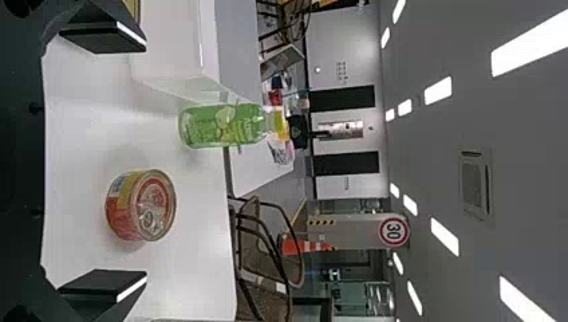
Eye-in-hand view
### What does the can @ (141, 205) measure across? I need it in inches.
3.1in

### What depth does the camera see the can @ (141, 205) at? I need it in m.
0.292m

